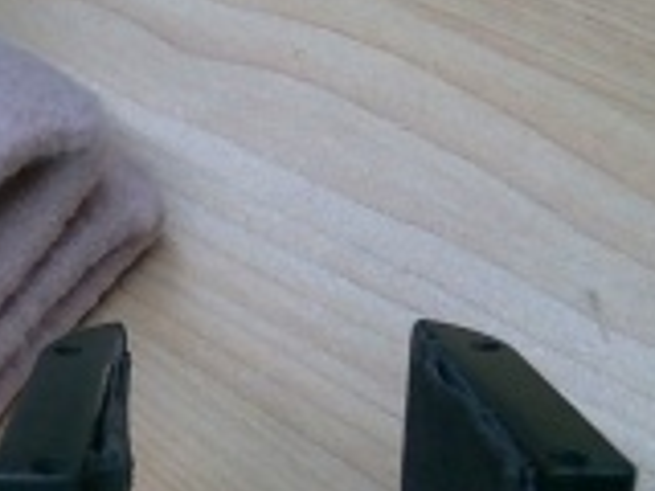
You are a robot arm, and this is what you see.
1. What depth does the camera see pixel (75, 18) at, in centimetres?
19.5 cm.
2. how far away is pixel (423, 439) from the camera in this shot
[centimetres]
9.4 cm.
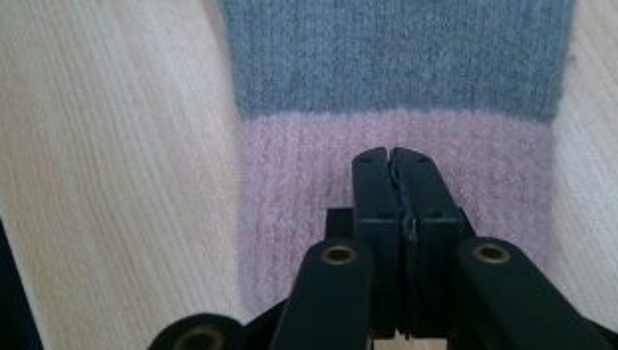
3. What depth does the camera see pixel (310, 62) at, in centimetres?
12.5 cm.
4. how far away is pixel (613, 166) from the camera in this shot
[centimetres]
11.4 cm.
